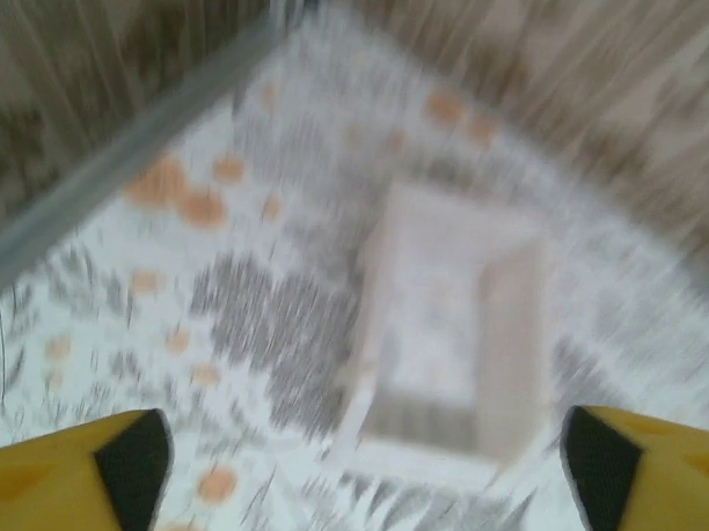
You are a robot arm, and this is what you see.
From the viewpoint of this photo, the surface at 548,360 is 0.281 meters away.
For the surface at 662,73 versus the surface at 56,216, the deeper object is the surface at 662,73.
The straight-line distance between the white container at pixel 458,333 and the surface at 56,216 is 0.301 meters.
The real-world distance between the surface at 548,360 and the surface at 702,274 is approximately 0.281 meters.
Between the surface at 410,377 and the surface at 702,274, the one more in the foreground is the surface at 410,377.
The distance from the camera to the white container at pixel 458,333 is 0.352 meters.
